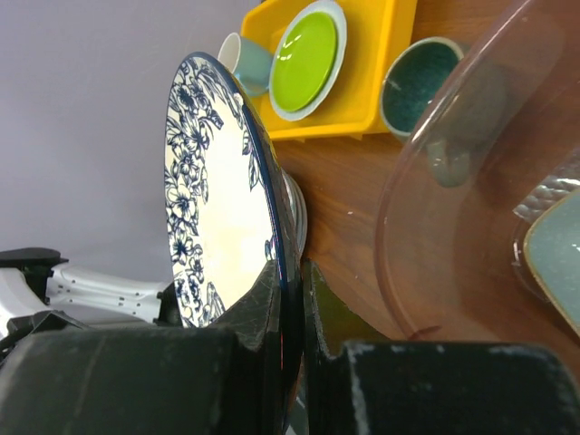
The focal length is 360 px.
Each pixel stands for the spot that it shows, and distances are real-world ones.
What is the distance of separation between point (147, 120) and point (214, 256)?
0.615 metres

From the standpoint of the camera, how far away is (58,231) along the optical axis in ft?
2.417

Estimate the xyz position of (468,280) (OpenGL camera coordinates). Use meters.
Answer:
(0.174, -0.058, -0.360)

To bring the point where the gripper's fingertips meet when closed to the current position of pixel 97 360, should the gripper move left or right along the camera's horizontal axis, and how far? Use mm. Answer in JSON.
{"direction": "left", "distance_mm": 17}

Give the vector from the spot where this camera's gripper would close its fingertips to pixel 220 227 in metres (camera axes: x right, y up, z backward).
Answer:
(-0.048, 0.015, -0.080)

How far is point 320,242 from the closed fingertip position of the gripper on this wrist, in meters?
0.393

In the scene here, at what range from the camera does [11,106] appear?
61.9 centimetres

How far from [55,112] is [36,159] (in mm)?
95

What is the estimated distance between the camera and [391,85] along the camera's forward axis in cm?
36.3

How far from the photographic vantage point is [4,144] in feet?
2.077

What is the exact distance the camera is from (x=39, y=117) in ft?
2.119

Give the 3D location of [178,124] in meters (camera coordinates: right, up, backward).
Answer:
(-0.083, 0.069, -0.249)

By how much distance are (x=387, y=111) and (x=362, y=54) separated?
185 millimetres

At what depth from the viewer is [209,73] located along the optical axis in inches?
6.62

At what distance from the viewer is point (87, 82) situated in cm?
66.6

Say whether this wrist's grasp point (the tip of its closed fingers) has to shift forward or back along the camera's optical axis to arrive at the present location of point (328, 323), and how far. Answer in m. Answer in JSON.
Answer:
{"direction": "back", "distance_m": 0.070}

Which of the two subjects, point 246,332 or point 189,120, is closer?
point 246,332

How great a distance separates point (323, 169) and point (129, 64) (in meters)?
0.457

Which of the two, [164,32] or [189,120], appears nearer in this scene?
[189,120]

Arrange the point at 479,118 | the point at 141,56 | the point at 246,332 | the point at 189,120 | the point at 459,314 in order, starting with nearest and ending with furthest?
the point at 246,332 → the point at 189,120 → the point at 479,118 → the point at 459,314 → the point at 141,56

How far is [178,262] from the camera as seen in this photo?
29.0cm

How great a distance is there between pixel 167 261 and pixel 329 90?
622mm

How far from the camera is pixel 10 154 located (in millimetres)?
643

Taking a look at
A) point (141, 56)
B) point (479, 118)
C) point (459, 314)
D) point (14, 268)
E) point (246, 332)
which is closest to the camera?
point (246, 332)

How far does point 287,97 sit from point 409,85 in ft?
0.810

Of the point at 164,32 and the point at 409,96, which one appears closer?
the point at 409,96

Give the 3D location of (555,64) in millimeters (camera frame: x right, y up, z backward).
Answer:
(231, 141, -315)
